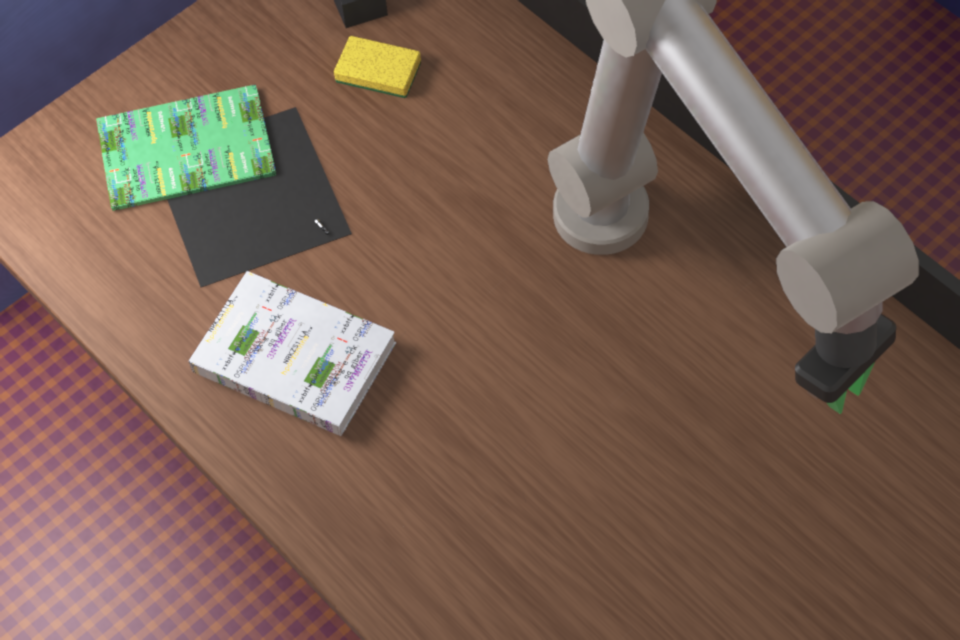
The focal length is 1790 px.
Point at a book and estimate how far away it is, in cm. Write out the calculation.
Pixel: (184, 147)
Opposite edges: (104, 164), (265, 129)
Apparent size = √((265 - 104)² + (164 - 129)²) = 165 px
Actual size ≈ 24.4 cm
Depth = focal length × actual size / apparent size = 1790 × 24.4 / 165 = 264.7 cm
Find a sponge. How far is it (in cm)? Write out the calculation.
Pixel: (377, 67)
Opposite edges: (340, 58), (415, 75)
Apparent size = √((415 - 340)² + (75 - 58)²) = 77 px
Actual size ≈ 12.0 cm
Depth = focal length × actual size / apparent size = 1790 × 12.0 / 77 = 279.0 cm
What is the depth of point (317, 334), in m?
2.48
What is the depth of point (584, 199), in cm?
244.6
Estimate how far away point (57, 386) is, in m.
3.18
